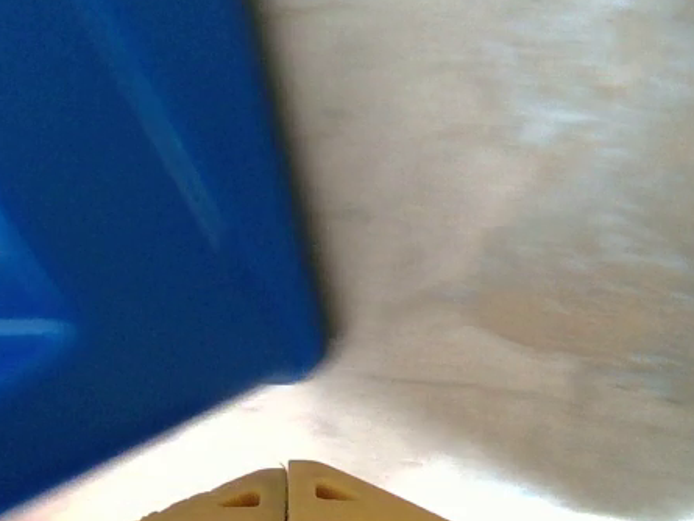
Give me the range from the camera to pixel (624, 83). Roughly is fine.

Roughly 71 millimetres.

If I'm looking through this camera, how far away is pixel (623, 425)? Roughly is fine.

Roughly 82 millimetres.

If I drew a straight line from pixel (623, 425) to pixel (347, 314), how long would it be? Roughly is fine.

Roughly 42 millimetres.

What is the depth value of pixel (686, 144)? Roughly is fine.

Roughly 70 millimetres.

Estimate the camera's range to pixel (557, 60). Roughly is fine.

Roughly 74 millimetres.

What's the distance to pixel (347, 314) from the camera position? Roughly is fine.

Roughly 100 millimetres.

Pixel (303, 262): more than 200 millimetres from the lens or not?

No.

